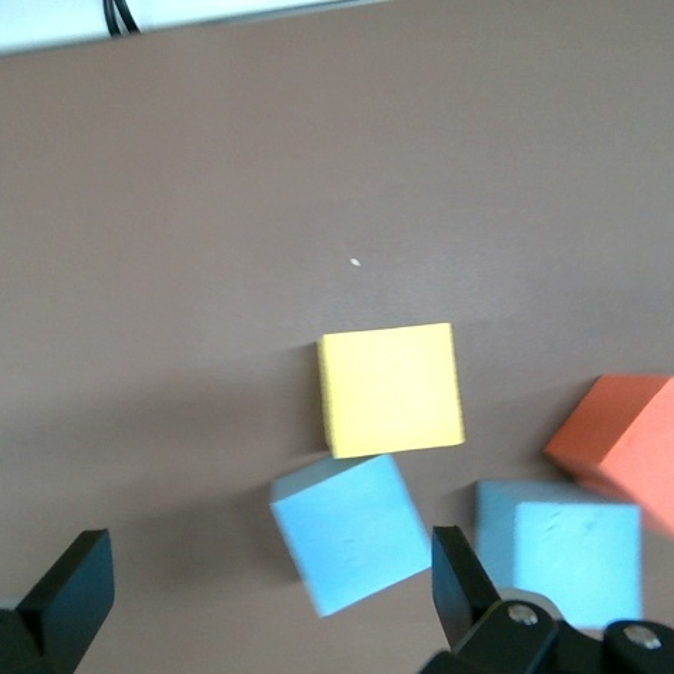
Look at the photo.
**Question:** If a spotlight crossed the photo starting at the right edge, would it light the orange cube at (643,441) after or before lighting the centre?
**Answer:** Before

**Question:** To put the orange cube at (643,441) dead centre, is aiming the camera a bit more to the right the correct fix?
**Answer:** Yes

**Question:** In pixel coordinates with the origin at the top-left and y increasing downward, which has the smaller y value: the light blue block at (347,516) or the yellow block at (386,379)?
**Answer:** The yellow block

